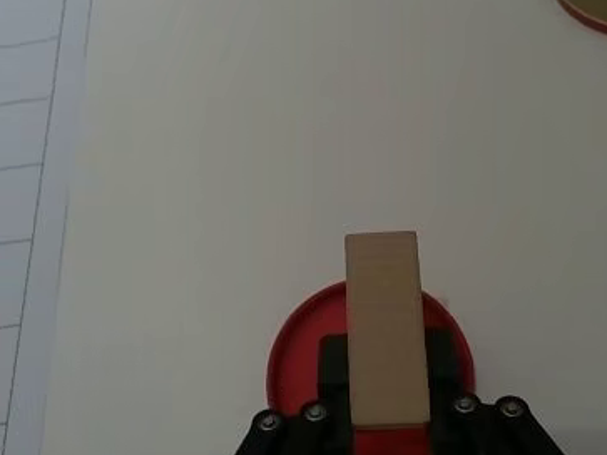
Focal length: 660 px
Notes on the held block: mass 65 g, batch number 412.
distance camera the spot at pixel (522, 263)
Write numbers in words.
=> twenty-three centimetres
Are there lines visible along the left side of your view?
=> Yes, there are.
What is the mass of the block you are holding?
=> 65 g
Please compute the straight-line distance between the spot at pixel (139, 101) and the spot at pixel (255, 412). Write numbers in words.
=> fourteen centimetres
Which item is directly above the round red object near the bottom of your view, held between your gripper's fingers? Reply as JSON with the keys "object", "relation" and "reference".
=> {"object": "tan rectangular block", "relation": "above", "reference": "round red object"}
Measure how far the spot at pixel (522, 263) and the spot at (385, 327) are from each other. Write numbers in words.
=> nine centimetres
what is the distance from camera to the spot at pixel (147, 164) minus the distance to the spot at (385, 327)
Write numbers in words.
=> eleven centimetres
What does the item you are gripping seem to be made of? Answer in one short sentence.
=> It seems to be made of wood.
